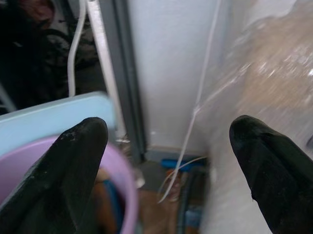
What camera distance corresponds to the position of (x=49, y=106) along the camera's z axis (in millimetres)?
422

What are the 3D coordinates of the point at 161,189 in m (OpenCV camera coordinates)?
(0.017, 0.354, 0.966)

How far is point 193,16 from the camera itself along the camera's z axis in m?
0.64

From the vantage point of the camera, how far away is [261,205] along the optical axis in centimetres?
7.7

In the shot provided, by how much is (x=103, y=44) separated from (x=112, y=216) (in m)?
0.66

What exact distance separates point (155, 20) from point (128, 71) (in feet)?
0.70

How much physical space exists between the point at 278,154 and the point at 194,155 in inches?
37.16

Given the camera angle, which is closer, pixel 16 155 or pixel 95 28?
pixel 16 155

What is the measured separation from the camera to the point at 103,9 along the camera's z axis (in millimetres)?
636

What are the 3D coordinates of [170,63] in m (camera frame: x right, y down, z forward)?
(0.045, -0.205, 0.768)

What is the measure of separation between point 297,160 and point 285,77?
10.9 centimetres

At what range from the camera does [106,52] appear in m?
0.83

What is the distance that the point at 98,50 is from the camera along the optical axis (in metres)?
0.85

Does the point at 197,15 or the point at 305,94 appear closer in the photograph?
the point at 305,94

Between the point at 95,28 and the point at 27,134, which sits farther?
the point at 95,28

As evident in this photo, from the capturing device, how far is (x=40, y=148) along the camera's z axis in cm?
43.0

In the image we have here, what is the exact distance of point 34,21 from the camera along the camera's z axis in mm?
1014
